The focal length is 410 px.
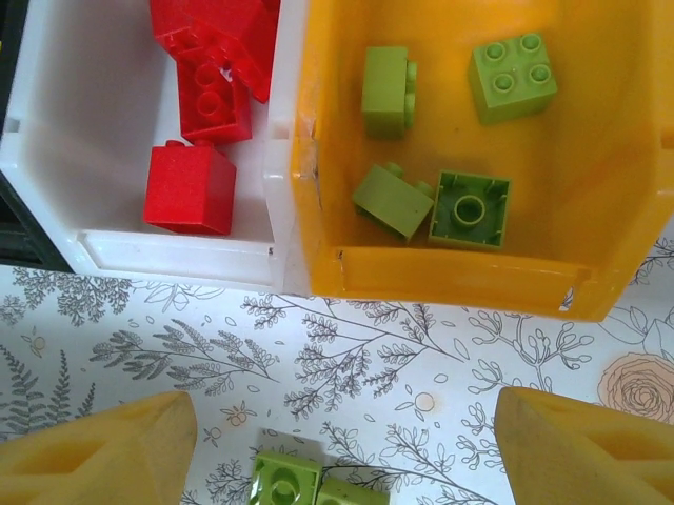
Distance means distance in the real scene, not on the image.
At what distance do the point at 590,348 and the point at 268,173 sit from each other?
0.164 metres

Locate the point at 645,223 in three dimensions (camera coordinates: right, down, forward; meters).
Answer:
(0.096, -0.009, 0.128)

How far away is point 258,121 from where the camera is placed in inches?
8.98

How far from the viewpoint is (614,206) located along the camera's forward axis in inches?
5.52

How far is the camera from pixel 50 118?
0.560ft

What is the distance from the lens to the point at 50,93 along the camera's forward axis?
0.558ft

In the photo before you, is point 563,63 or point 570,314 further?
point 563,63

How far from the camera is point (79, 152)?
187mm

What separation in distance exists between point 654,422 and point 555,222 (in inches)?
5.43

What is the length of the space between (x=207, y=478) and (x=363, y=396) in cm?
9.2

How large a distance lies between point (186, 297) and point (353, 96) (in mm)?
137

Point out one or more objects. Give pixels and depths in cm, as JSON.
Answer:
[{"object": "white bin", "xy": [179, 249], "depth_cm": 18.3}]

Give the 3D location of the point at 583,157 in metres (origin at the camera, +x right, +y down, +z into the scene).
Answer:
(0.100, -0.039, 0.167)

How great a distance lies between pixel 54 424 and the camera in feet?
0.751

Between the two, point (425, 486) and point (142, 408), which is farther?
point (425, 486)

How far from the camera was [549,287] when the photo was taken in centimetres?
15.7

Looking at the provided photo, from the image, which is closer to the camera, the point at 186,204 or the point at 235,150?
the point at 186,204

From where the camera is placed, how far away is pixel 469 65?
20.6cm
